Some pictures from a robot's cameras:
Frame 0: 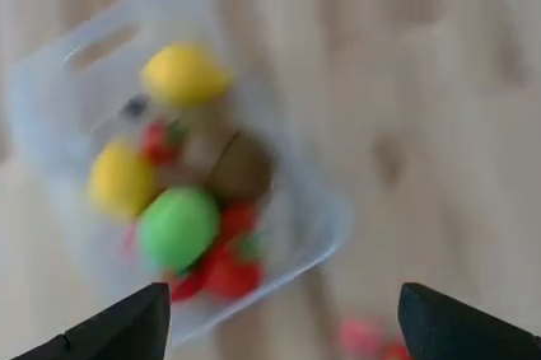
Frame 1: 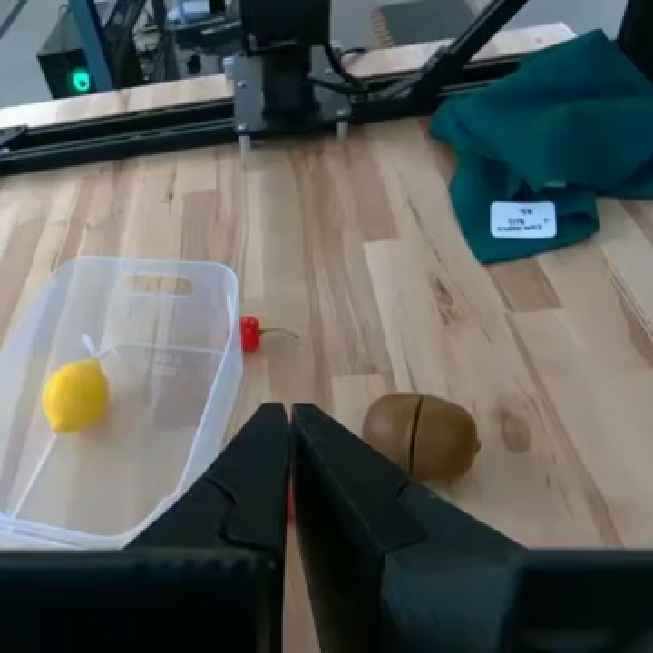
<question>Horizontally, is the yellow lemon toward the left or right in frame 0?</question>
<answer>left</answer>
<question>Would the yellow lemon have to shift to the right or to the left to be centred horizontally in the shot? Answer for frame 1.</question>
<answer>right</answer>
